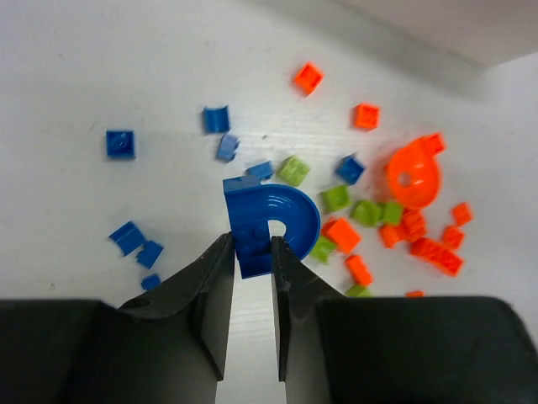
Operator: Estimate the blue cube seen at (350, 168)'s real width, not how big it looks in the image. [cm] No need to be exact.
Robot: 2 cm
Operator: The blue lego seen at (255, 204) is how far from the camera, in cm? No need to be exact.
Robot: 14 cm
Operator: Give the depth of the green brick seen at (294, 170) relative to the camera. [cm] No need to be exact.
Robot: 22 cm
